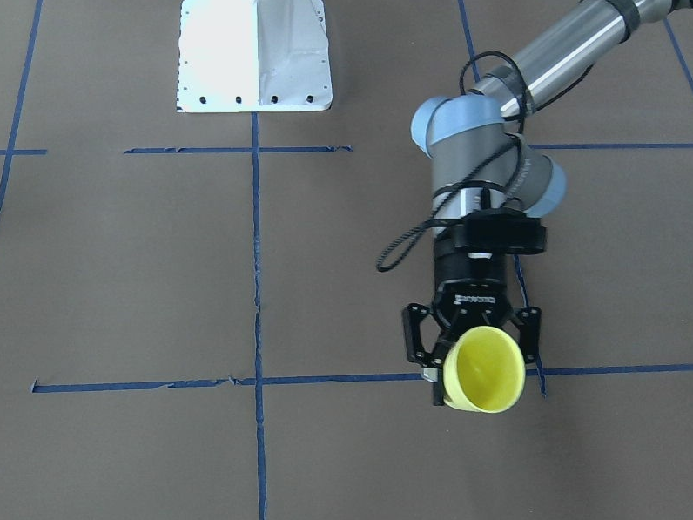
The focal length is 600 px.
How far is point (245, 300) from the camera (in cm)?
88.2
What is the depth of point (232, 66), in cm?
103.8
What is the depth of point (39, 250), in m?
0.90
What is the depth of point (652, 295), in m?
0.92
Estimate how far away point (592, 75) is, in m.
1.10
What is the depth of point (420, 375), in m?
0.85
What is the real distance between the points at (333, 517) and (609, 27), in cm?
71.5
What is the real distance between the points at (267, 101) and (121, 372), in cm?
51.3
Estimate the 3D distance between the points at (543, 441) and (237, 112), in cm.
70.6
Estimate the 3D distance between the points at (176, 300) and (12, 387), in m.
0.25
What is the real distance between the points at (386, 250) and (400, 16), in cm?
50.9
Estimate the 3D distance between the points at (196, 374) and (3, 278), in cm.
32.5
